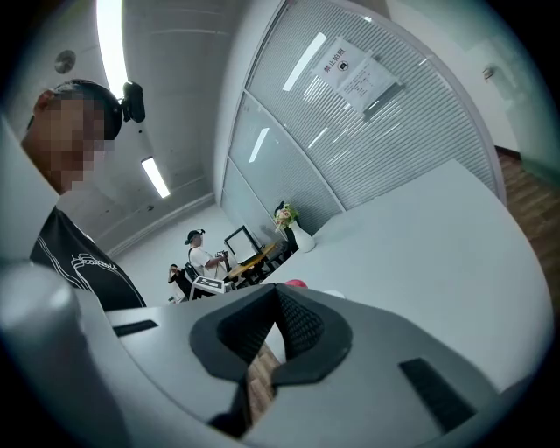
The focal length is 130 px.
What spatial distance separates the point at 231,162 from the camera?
2.103m

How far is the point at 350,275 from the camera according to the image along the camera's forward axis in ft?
1.182

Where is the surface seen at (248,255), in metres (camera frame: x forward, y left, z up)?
(1.803, 0.430, -0.473)

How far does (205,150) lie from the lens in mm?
2675

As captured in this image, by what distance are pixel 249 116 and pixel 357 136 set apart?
123.1 cm

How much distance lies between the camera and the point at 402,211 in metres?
0.426

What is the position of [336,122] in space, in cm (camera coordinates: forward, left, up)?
(76.3, -40.0, 69.4)

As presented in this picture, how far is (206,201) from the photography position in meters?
4.042

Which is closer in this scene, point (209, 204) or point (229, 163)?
point (229, 163)

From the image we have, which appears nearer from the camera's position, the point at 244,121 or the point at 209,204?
the point at 244,121

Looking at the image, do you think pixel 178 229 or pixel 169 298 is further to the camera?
pixel 178 229

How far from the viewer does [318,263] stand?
569 millimetres

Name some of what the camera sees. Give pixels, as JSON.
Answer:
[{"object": "apple", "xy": [297, 283]}]

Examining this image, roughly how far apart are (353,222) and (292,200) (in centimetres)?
89.1

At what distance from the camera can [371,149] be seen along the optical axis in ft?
2.289

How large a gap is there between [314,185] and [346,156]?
15.91 inches

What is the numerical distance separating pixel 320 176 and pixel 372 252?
852 mm

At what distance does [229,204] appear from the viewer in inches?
127.58
